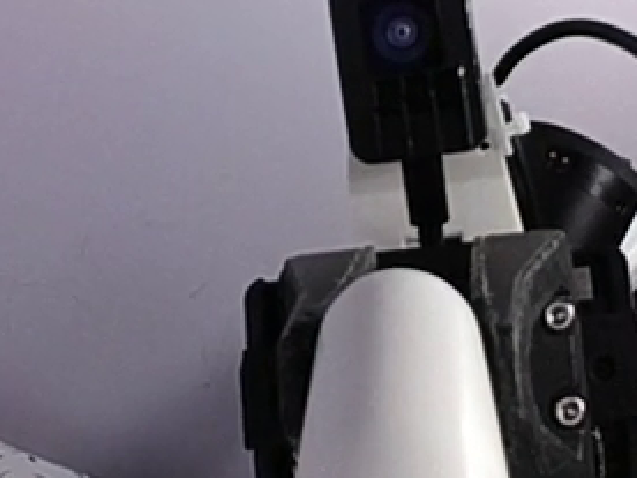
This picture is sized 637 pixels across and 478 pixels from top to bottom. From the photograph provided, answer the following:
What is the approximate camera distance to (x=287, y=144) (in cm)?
67.8

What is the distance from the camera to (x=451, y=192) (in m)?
0.198

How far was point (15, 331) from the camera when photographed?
2.324ft

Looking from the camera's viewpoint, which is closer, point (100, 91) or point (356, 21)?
point (356, 21)

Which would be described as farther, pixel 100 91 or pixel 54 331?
pixel 54 331

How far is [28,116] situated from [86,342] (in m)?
0.212

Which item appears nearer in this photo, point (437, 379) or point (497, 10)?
point (437, 379)

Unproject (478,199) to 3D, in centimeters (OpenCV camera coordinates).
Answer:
(4.1, -1.0, 19.7)

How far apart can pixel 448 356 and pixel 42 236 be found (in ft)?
2.149

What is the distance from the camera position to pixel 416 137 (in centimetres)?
19.4

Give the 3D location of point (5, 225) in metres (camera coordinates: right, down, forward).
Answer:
(-0.288, -0.009, 0.688)

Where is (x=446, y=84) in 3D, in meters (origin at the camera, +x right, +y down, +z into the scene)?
(0.031, -0.038, 0.190)

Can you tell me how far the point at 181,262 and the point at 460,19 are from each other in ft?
1.769

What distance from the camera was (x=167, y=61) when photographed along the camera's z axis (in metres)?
0.661

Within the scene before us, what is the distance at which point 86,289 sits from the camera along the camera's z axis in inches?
27.62

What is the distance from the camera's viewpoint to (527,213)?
0.258 m

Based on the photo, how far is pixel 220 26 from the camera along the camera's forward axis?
2.152ft

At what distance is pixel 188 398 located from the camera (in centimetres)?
72.3

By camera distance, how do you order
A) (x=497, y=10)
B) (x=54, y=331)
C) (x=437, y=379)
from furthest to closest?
1. (x=54, y=331)
2. (x=497, y=10)
3. (x=437, y=379)

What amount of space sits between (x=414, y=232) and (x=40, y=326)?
588 mm

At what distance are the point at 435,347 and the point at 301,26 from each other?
597 millimetres

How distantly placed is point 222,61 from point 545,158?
0.449 m

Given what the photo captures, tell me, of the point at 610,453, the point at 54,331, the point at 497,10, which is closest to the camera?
the point at 610,453
